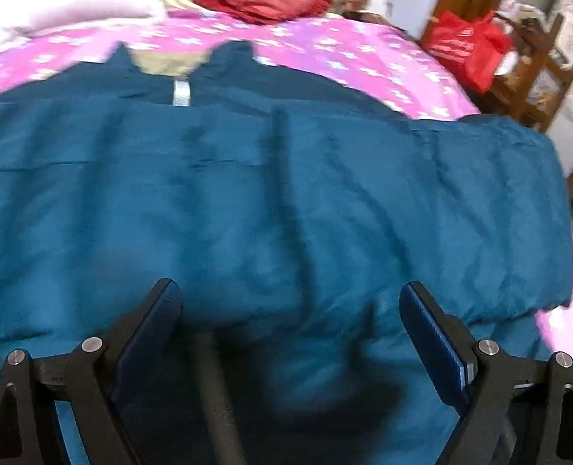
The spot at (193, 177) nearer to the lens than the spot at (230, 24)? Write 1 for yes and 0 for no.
1

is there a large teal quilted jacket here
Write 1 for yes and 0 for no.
1

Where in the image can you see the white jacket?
No white jacket in view.

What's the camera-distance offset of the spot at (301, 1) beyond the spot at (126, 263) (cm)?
53.3 centimetres.

